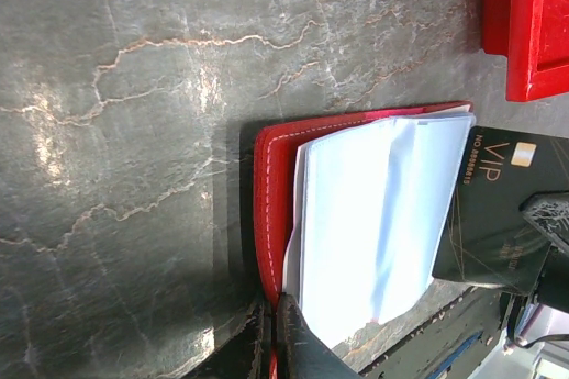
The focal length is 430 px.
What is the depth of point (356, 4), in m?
0.141
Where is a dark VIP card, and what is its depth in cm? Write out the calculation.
Pixel: (491, 247)
Edges: (490, 286), (531, 134)
Size in the image = √((531 - 490)² + (286 - 134)²) = 157 px
Real size ≈ 8.0 cm
Distance = focal length · real size / size in the image = 430 · 8.0 / 157 = 21.9 cm
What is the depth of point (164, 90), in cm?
10.3
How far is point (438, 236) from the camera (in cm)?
22.7
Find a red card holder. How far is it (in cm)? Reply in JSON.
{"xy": [277, 143], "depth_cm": 12.4}
